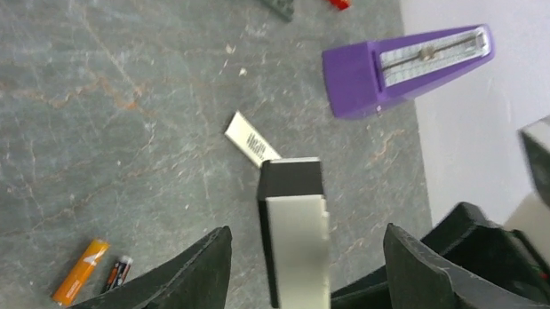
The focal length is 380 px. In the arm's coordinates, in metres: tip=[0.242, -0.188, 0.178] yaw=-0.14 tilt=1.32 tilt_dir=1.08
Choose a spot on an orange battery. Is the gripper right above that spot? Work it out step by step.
Orange battery: at (80, 272)
Where the gripper would land: (103, 258)
Offset right in the picture ≈ -0.012 m
Offset up in the picture ≈ -0.009 m
Picture right, in the arm's axes = (cos(yaw), sin(yaw)) = (cos(-0.14), sin(-0.14)) = (0.990, -0.140)
Picture up, in the arm's axes = (-sin(yaw), cos(yaw)) = (0.140, 0.990)
Move = offset right * picture right + offset up * picture up = -0.012 * (0.990, -0.140) + (-0.009) * (0.140, 0.990) = (-0.013, -0.007) m
Target = tip + move = (0.242, -0.188) + (-0.013, -0.007) = (0.229, -0.195) m
Distance to move = sqrt((-0.013)^2 + (-0.007)^2) = 0.015 m
Lined up (within 0.02 m)? 0.015 < 0.02, so yes
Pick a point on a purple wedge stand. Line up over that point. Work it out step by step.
Purple wedge stand: at (402, 67)
Where the gripper would land: (103, 258)
Offset right in the picture ≈ 0.290 m
Offset up in the picture ≈ 0.254 m
Picture right, in the arm's axes = (cos(yaw), sin(yaw)) = (cos(-0.14), sin(-0.14)) = (0.990, -0.140)
Picture up, in the arm's axes = (-sin(yaw), cos(yaw)) = (0.140, 0.990)
Move = offset right * picture right + offset up * picture up = 0.290 * (0.990, -0.140) + 0.254 * (0.140, 0.990) = (0.323, 0.211) m
Target = tip + move = (0.242, -0.188) + (0.323, 0.211) = (0.565, 0.023) m
Distance to move = sqrt(0.323^2 + 0.211^2) = 0.386 m
Already lined up (within 0.02 m)? 0.386 >= 0.02, so no
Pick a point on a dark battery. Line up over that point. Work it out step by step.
Dark battery: at (116, 273)
Where the gripper would land: (103, 258)
Offset right in the picture ≈ 0.012 m
Offset up in the picture ≈ -0.008 m
Picture right, in the arm's axes = (cos(yaw), sin(yaw)) = (cos(-0.14), sin(-0.14)) = (0.990, -0.140)
Picture up, in the arm's axes = (-sin(yaw), cos(yaw)) = (0.140, 0.990)
Move = offset right * picture right + offset up * picture up = 0.012 * (0.990, -0.140) + (-0.008) * (0.140, 0.990) = (0.011, -0.010) m
Target = tip + move = (0.242, -0.188) + (0.011, -0.010) = (0.253, -0.198) m
Distance to move = sqrt(0.011^2 + (-0.010)^2) = 0.015 m
Already lined up (within 0.02 m)? 0.015 < 0.02, so yes
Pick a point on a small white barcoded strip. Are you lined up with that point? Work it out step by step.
Small white barcoded strip: at (251, 139)
Where the gripper would land: (103, 258)
Offset right in the picture ≈ 0.128 m
Offset up in the picture ≈ 0.125 m
Picture right, in the arm's axes = (cos(yaw), sin(yaw)) = (cos(-0.14), sin(-0.14)) = (0.990, -0.140)
Picture up, in the arm's axes = (-sin(yaw), cos(yaw)) = (0.140, 0.990)
Move = offset right * picture right + offset up * picture up = 0.128 * (0.990, -0.140) + 0.125 * (0.140, 0.990) = (0.144, 0.106) m
Target = tip + move = (0.242, -0.188) + (0.144, 0.106) = (0.386, -0.082) m
Distance to move = sqrt(0.144^2 + 0.106^2) = 0.179 m
Lined up (within 0.02 m)? 0.179 >= 0.02, so no
